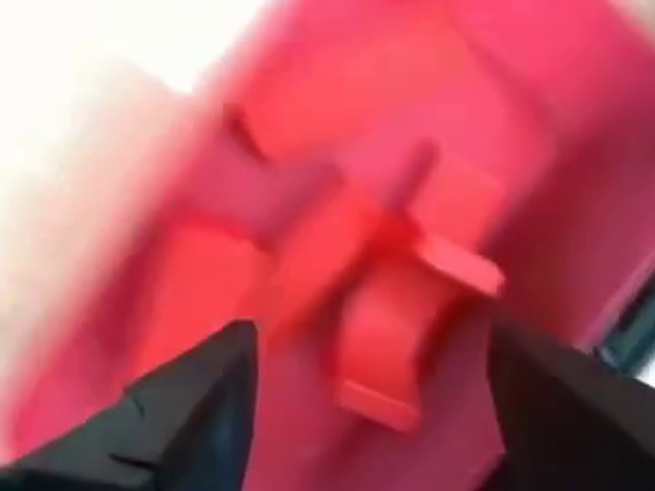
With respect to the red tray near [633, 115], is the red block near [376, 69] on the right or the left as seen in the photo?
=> left
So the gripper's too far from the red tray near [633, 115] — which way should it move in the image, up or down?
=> up
